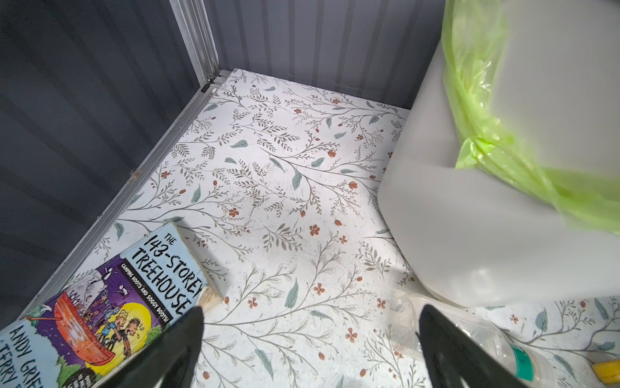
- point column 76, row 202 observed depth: 33 centimeters
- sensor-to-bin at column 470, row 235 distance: 19 centimeters
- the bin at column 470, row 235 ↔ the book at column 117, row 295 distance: 37 centimeters
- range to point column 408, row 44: 42 centimeters
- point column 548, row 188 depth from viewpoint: 12 centimeters
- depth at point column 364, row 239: 33 centimeters
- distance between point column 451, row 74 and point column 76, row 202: 50 centimeters
